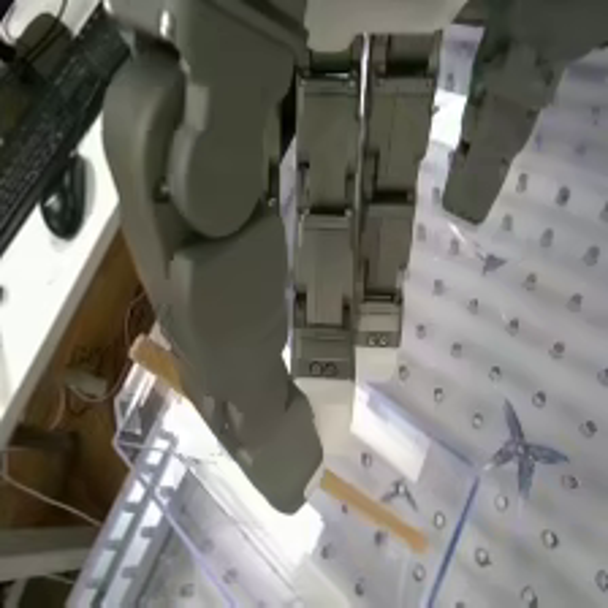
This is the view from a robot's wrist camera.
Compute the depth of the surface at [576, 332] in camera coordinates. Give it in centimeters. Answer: About 21.7cm.
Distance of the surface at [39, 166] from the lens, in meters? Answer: Its depth is about 0.593m.
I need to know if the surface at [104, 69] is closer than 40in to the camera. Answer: yes
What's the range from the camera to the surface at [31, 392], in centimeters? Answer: Roughly 50.1cm.
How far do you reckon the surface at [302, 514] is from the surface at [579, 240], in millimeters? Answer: Somewhere around 219mm.
